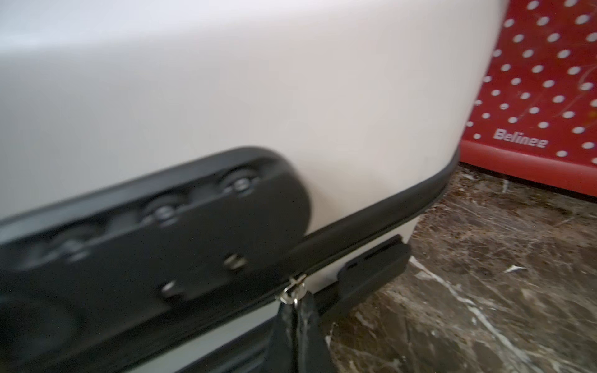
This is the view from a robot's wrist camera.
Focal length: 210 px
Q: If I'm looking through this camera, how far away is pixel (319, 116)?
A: 6.0 centimetres
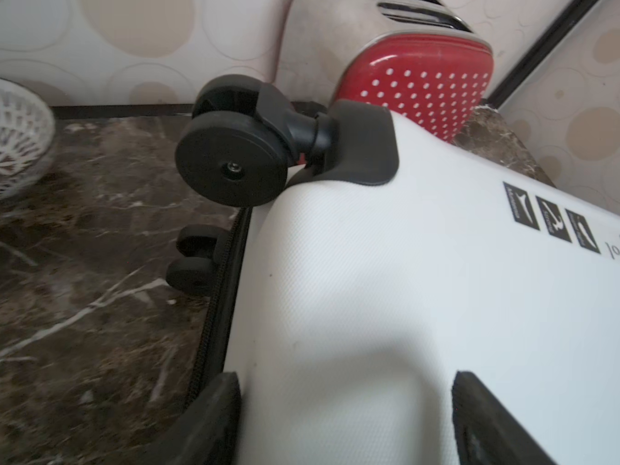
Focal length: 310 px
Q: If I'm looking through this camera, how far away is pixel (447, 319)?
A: 11.3 centimetres
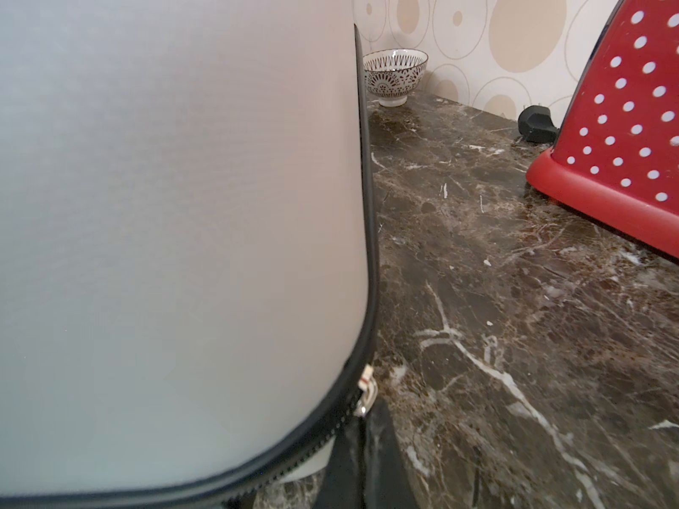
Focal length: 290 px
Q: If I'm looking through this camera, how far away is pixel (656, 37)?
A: 16.8 centimetres
